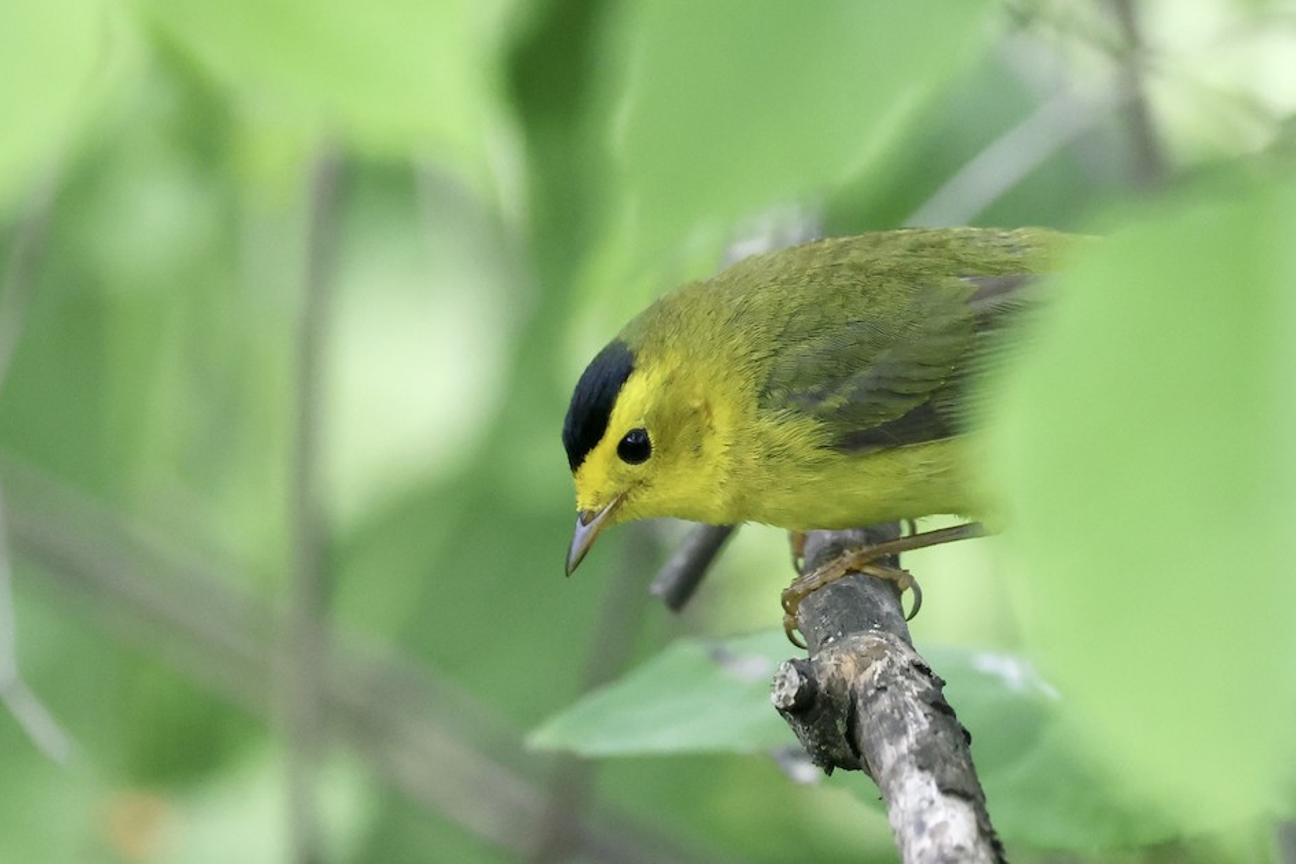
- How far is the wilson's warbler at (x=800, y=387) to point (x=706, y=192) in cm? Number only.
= 11.9
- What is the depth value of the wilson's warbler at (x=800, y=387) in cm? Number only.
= 35.7
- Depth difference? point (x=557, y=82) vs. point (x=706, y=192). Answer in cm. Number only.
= 16.6
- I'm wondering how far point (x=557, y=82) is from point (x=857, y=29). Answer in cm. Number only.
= 17.4
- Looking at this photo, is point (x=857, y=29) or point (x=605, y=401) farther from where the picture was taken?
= point (x=605, y=401)
